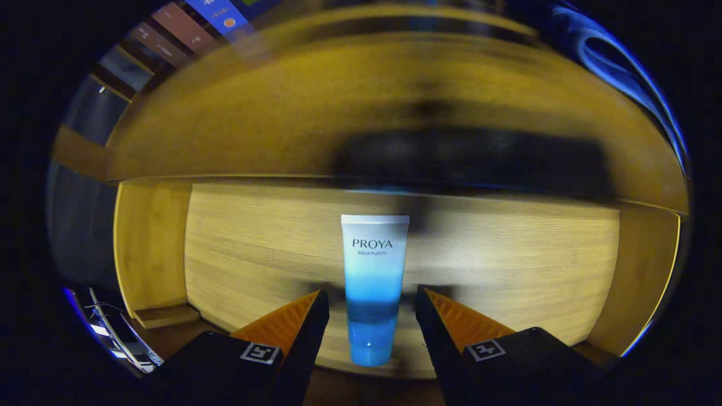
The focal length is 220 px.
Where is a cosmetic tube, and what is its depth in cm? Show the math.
Pixel: (372, 261)
Edge pixels: (344, 290), (401, 291)
Apparent size = sqrt((401 - 344)**2 + (291 - 290)**2) = 57 px
Real size ~ 3.5 cm
Depth = focal length * real size / apparent size = 220 * 3.5 / 57 = 13.5 cm
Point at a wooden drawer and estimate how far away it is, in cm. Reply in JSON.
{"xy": [509, 268], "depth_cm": 13.7}
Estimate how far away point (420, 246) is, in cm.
15.2
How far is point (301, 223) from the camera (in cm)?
17.1
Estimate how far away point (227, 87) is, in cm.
7.5
